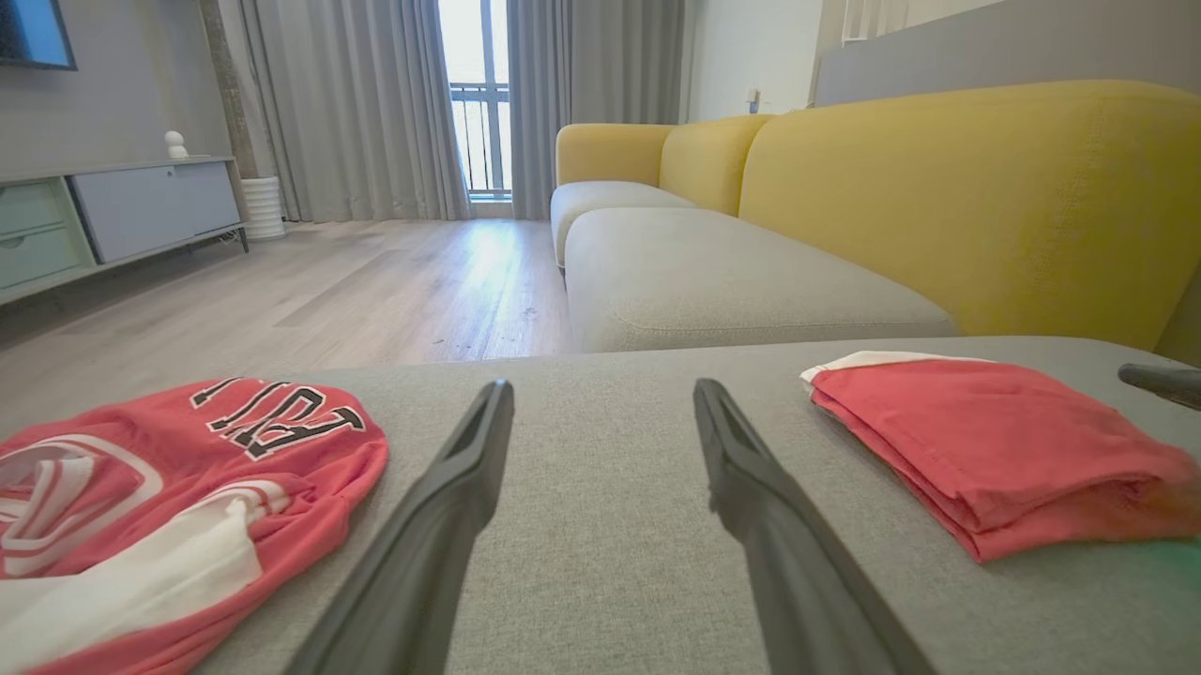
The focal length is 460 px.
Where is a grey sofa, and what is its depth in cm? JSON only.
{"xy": [712, 282], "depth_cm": 72.9}
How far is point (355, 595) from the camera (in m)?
0.06
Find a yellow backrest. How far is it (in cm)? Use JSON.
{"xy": [939, 187], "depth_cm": 78.1}
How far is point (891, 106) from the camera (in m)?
0.96
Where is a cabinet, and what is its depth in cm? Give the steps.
Pixel: (156, 201)
Edge pixels: (146, 166), (167, 248)
Span in the image = √((167 - 146)² + (248 - 166)²) = 85 px
True span ≈ 34.1 cm
Depth = focal length · true span / span in the image = 460 · 34.1 / 85 = 184.5 cm
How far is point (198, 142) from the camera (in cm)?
254.9
